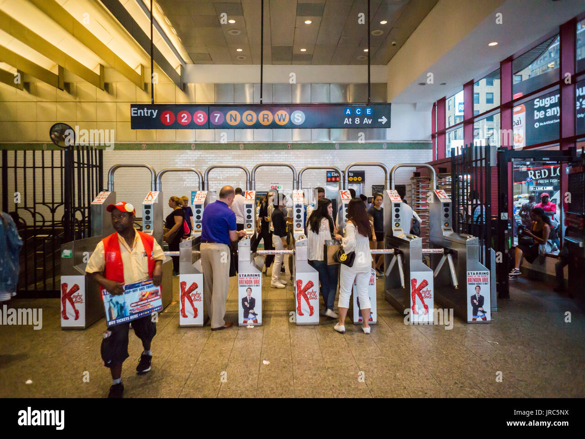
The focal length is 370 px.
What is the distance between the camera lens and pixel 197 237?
210 inches

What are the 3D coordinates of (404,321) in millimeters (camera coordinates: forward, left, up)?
(4786, -1437, -1300)

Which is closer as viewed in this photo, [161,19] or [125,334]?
[125,334]

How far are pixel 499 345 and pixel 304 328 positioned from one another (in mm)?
2152

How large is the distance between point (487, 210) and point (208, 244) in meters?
4.01

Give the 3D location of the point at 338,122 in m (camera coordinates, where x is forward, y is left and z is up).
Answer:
(5.58, -0.68, 1.44)

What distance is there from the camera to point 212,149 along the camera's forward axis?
10.4 metres

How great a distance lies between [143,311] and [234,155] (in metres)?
7.87

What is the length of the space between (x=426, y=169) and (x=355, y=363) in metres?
7.81

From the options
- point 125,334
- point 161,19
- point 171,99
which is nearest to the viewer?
point 125,334

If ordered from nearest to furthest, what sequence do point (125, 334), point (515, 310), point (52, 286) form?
point (125, 334) < point (515, 310) < point (52, 286)

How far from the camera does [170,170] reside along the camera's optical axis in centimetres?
589

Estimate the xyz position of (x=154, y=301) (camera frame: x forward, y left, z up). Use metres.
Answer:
(3.06, 1.13, -0.67)

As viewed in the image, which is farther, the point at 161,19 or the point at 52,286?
the point at 161,19

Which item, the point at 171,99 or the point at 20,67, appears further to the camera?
the point at 171,99

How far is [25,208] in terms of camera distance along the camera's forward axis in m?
6.30

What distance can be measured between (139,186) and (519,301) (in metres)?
9.22

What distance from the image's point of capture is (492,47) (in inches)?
263

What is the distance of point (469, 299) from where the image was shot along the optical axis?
471 cm

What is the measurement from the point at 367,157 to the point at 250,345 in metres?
7.74

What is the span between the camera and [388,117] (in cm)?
555

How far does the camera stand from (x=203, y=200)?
5608 mm

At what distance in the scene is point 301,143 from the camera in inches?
414
